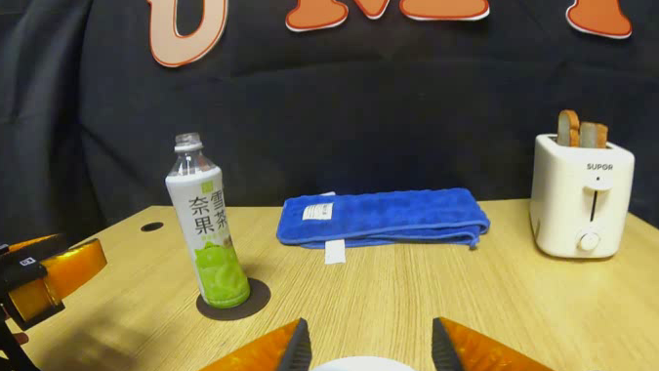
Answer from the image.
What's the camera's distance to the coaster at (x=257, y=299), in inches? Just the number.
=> 14.2
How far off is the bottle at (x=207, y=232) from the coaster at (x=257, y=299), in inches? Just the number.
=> 4.7
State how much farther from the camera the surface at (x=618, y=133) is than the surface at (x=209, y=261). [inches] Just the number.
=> 5.7
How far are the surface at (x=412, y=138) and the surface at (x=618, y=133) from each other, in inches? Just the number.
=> 19.2
